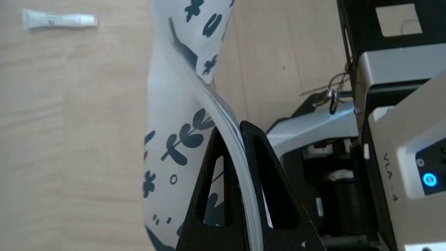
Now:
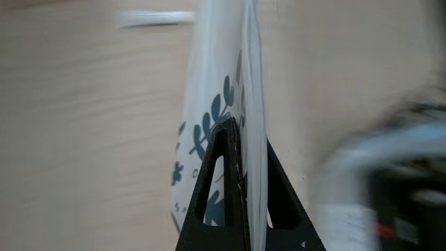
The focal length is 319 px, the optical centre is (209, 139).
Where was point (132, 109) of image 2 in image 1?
[40, 123]
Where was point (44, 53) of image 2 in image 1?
out of view
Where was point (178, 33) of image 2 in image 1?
[89, 38]
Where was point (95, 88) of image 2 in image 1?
out of view
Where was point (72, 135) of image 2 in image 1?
out of view
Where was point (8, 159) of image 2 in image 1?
out of view
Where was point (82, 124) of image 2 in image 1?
out of view
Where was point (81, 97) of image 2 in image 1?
out of view
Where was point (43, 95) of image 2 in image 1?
out of view
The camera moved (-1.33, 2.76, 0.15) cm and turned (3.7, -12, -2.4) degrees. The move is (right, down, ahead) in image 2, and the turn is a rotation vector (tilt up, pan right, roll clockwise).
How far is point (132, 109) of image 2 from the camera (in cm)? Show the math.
In image 1: (40, 123)
Lens distortion: small
With the camera's turn undone = (40, 123) rotated by (-3.7, 12, 2.4) degrees = (119, 139)
Shift in y = 139 − 109 = 30 px
Pixels from centre = 139 − 139 = 0 px
Depth = (focal length × move down − pixels from centre × move ahead) / shift = (319 × 2.76 − 0 × 0.15) / 30 = (880.44 − 0) / 30 = 880.44 / 30 = 29.3 cm
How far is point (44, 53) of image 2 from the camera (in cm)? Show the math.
In image 1: out of view, so can't triangulate
Estimated depth ≈ 33.4 cm
